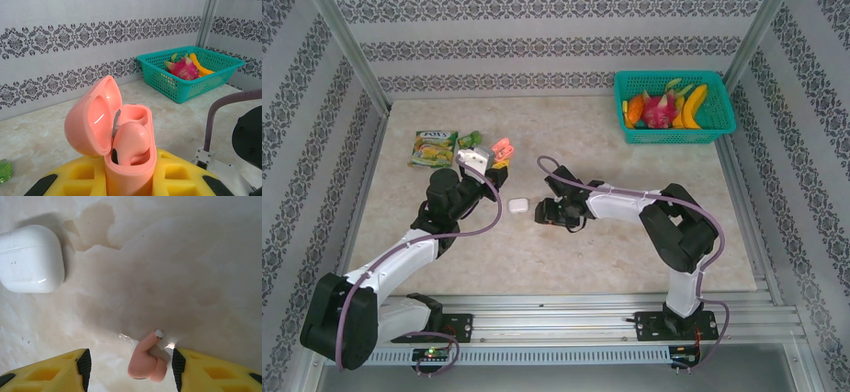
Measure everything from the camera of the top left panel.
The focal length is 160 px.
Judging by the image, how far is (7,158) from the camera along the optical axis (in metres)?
0.35

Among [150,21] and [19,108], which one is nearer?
[19,108]

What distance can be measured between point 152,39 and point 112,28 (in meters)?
0.18

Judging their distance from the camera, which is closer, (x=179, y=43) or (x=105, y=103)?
(x=105, y=103)

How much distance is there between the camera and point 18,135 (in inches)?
16.16

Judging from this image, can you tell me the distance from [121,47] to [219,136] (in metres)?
0.42

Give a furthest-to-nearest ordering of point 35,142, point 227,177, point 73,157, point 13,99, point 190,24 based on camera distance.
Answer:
point 190,24
point 13,99
point 35,142
point 73,157
point 227,177

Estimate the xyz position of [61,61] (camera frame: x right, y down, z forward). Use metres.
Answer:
(-0.199, -0.114, 0.476)

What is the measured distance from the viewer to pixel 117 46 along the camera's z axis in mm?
560

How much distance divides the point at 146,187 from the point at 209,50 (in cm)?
78.4

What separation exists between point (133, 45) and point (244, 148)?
20.46 inches

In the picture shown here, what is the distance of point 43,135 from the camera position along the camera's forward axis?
1.349 ft

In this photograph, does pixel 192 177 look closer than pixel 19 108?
Yes

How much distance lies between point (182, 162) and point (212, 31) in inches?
33.10

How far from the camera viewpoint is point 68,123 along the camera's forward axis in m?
0.06

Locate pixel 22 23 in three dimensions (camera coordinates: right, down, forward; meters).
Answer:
(-0.255, -0.184, 0.383)

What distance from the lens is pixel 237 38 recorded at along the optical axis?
0.66 m

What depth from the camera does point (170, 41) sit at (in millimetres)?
692

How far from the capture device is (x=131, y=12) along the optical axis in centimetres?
52.9

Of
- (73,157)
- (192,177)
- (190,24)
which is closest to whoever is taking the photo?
(192,177)

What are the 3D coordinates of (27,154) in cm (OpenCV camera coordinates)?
(-22.9, 12.6, 36.3)

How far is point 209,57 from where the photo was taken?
0.71m

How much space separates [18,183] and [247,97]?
0.39m
